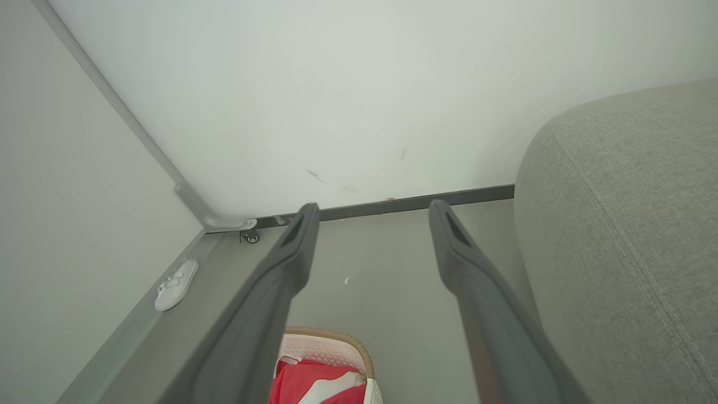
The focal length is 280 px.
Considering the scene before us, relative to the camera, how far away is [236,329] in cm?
6.3

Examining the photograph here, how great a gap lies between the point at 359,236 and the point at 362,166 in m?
0.193

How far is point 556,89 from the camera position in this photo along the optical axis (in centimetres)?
51.7

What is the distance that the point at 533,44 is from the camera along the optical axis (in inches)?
18.74

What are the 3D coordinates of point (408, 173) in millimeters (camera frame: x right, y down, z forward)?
(126, -66, 704)

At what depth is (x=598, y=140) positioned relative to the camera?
0.280m

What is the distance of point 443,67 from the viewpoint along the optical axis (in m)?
0.529

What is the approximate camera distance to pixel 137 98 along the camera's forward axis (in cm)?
70.7

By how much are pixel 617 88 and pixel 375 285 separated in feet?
1.996

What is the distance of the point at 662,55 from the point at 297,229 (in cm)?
69.2

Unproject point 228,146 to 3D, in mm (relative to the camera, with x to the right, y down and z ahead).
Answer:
(-354, -144, 754)

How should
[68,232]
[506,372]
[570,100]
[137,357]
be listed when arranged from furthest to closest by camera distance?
[137,357], [68,232], [570,100], [506,372]

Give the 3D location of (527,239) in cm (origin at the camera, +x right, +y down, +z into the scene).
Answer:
(24.1, 5.7, 39.4)

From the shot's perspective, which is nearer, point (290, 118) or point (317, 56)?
point (317, 56)

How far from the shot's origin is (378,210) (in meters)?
0.801

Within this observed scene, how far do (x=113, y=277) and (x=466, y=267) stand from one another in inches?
34.40

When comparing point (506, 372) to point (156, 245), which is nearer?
point (506, 372)

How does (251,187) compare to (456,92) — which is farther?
(251,187)

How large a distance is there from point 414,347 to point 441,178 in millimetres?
389

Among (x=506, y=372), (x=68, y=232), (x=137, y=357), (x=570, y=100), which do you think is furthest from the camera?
(x=137, y=357)

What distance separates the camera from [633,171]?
9.16 inches

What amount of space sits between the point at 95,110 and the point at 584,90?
108.7 centimetres

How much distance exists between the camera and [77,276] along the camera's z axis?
1.957 feet
